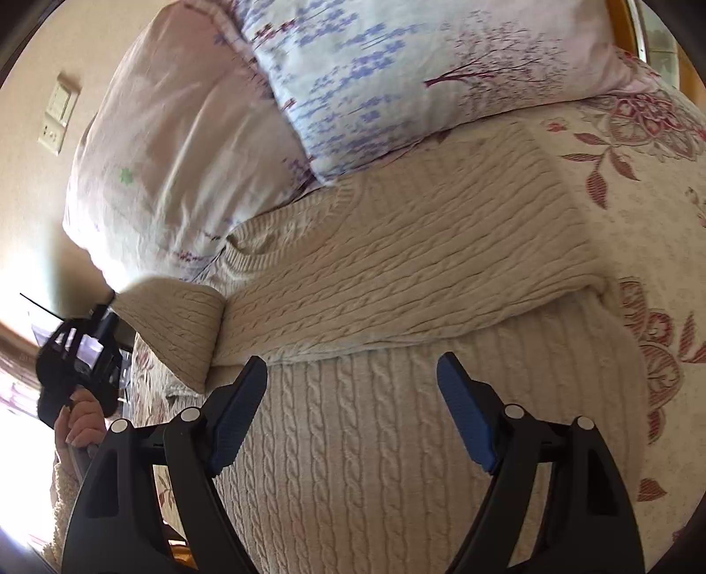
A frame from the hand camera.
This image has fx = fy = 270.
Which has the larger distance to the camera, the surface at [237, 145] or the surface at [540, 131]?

Looking at the surface at [237, 145] and the surface at [540, 131], the one further back is the surface at [237, 145].

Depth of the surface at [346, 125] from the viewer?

Relative to the camera, the surface at [346, 125] sits at a depth of 21.8 centimetres.

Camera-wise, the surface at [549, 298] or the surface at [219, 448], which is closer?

The nearer to the camera, of the surface at [549, 298] and the surface at [219, 448], is the surface at [219, 448].

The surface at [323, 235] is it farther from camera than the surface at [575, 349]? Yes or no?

Yes.

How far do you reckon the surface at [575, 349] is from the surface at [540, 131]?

Straight-line distance, the surface at [575, 349] to the surface at [540, 131]: 18.8 centimetres.

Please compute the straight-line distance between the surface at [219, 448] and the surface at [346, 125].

distance from the surface at [219, 448] to the surface at [346, 125] is roughly 25.2 centimetres

